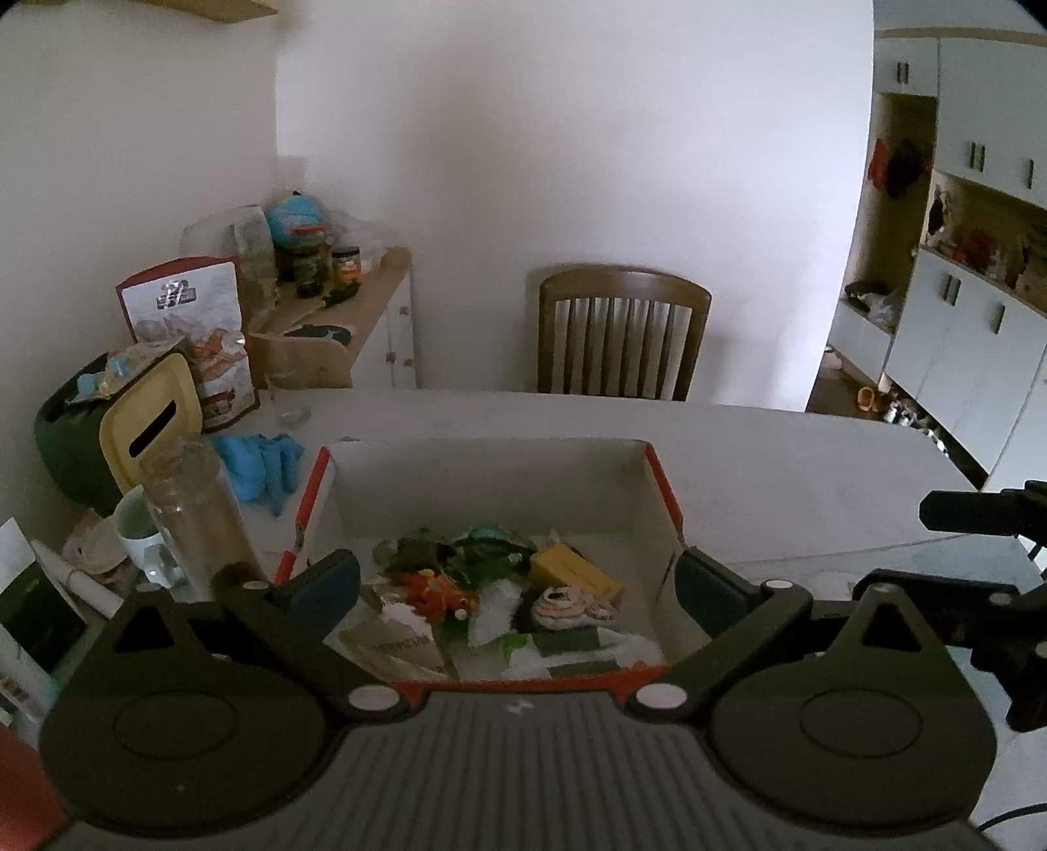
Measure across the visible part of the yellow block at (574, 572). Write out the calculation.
True span ≈ 7.3 cm
Edge pixels: (530, 559), (623, 586)
Apparent span = √((623 - 530)² + (586 - 559)²) = 97 px
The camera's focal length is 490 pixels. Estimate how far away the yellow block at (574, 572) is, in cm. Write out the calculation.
Depth = focal length × true span / apparent span = 490 × 7.3 / 97 = 36.9 cm
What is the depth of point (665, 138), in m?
0.999
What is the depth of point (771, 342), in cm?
132.3
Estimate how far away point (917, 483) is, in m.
0.532
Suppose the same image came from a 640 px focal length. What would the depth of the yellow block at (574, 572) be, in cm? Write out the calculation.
Depth = focal length × true span / apparent span = 640 × 7.3 / 97 = 48.2 cm
